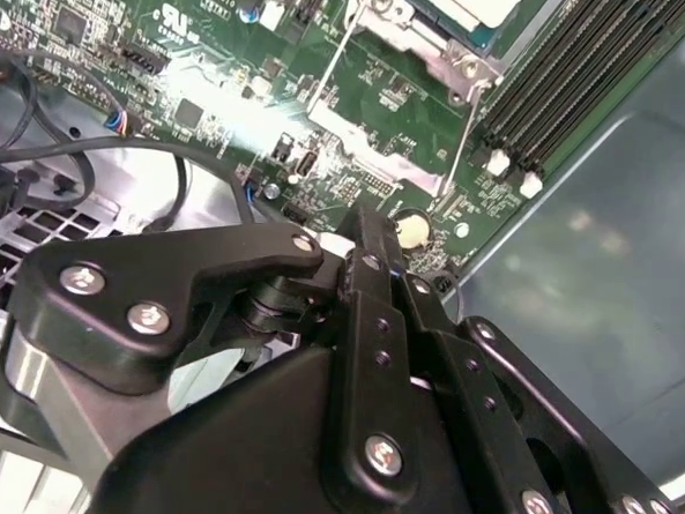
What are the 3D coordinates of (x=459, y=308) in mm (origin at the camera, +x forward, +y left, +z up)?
(234, -60, -27)

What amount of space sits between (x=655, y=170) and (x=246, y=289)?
0.164 metres

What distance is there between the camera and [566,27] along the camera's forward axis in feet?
0.627

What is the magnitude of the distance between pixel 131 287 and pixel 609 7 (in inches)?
8.36

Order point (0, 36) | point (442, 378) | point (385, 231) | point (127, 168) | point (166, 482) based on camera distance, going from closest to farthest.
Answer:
1. point (166, 482)
2. point (442, 378)
3. point (385, 231)
4. point (0, 36)
5. point (127, 168)

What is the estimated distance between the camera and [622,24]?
0.190 m

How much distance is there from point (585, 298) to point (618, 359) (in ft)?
0.150

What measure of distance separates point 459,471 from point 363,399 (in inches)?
0.86

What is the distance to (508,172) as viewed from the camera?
210 mm

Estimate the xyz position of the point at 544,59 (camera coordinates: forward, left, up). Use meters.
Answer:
(0.198, -0.088, 0.086)

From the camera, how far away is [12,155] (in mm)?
204

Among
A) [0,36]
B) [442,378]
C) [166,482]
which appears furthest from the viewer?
[0,36]

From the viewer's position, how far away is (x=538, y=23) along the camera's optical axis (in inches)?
7.50

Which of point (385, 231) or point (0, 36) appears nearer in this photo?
point (385, 231)

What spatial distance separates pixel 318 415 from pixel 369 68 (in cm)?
17.0

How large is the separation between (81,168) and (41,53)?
5.2cm

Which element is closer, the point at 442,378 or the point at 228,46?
the point at 442,378

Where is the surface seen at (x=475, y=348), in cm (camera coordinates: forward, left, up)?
(10.3, -3.0, -2.1)

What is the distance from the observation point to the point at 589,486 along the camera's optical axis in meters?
0.086

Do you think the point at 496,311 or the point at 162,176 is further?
the point at 162,176

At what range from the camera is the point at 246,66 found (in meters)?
0.203

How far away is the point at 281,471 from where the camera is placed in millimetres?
61

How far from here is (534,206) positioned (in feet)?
0.754
